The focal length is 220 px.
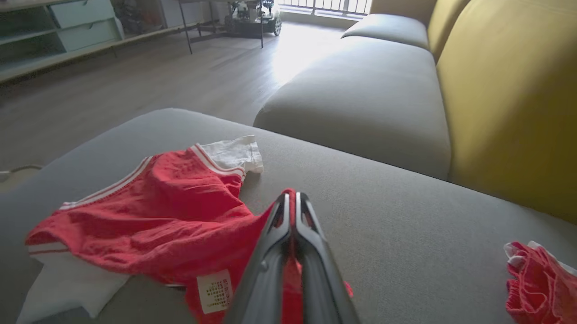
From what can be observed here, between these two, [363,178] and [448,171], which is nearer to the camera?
[363,178]

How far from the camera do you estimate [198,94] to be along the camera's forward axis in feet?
4.73

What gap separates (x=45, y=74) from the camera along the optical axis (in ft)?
5.47

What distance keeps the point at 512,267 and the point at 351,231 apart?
21.1 centimetres

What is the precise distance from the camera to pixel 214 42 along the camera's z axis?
2.27 m

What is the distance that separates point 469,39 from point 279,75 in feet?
3.83

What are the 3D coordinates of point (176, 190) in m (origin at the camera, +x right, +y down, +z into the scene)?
(-0.160, 0.042, 0.317)

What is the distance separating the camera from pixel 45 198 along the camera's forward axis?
352 millimetres

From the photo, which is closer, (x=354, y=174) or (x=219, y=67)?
(x=354, y=174)

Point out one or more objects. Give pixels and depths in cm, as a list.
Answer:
- white label (216, 290): 22.1 cm

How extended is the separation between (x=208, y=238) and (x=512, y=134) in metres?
0.56

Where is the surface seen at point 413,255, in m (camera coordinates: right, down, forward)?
(0.166, 0.126, 0.294)

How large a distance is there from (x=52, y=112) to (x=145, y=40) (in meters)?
1.46

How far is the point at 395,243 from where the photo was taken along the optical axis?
30.6cm

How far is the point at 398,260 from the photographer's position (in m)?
0.29

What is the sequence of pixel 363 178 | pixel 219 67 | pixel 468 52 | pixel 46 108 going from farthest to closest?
pixel 219 67 → pixel 46 108 → pixel 468 52 → pixel 363 178

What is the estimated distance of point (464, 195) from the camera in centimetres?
39.3

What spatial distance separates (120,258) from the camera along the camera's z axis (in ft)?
0.75
